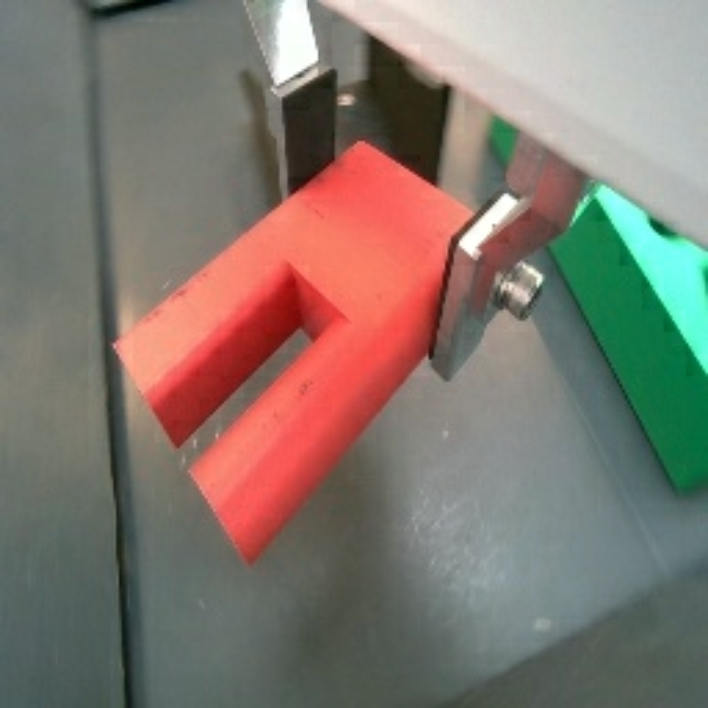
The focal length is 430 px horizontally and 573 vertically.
Distance of the point at (427, 123) from camera < 100 mm? Answer: No.
Using depth, how far is the point at (427, 123) from the red block seen at (358, 241), in mm? Answer: 158 mm.
Tell me how far it is between the point at (352, 156) and the point at (100, 645). Give it in mm. Answer: 187 mm.
Tell me the distance from the camera to the point at (100, 645). Give it in mm. Answer: 184 mm.
what is distance of the point at (352, 156) to the camera
Give it in mm. Answer: 167 mm.
What distance separates the red block seen at (358, 241) from the camera, in mm? Answer: 144 mm.
Looking at this photo, would you say the point at (383, 488) is nearer to the camera than the point at (565, 211)? Answer: No.
how far away is the point at (183, 651) from the camera in this shot
Give it in mm. Answer: 197 mm.
